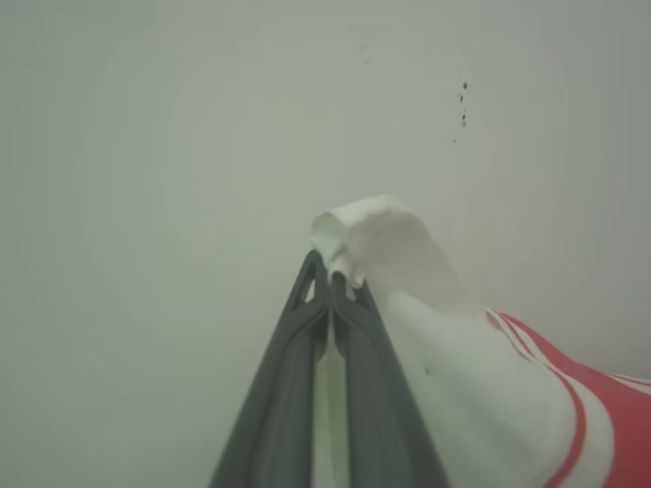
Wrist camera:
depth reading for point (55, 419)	34.3 cm
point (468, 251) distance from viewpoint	30.0 cm
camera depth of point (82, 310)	32.6 cm
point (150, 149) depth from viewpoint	30.8 cm
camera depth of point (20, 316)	33.2 cm
